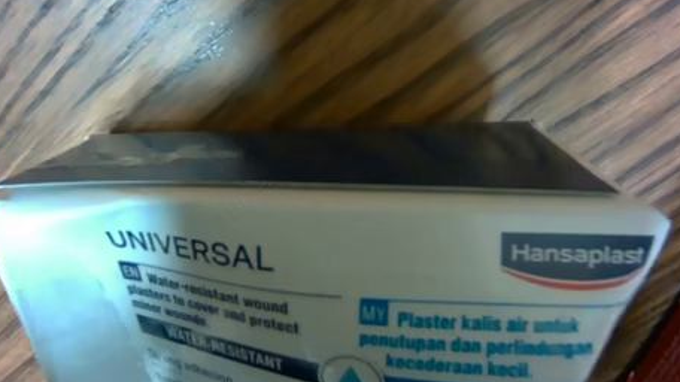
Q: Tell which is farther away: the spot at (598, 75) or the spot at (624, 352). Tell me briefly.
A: Looks like the spot at (624, 352).
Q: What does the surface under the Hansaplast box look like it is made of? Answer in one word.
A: Wood
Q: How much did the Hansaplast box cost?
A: I can't tell the price of the box from this photo.
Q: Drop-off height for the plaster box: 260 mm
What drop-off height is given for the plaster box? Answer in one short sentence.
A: The drop-off height given is 260 mm.
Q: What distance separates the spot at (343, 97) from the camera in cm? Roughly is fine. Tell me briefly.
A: 9 cm from the camera.
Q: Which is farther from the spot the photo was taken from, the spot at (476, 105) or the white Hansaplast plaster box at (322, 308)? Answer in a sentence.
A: The more distant is the spot at (476, 105).
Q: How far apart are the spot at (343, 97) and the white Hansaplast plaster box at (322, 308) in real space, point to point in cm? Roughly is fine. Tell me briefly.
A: About 5 cm.
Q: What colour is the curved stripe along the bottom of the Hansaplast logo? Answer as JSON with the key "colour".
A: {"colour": "red"}
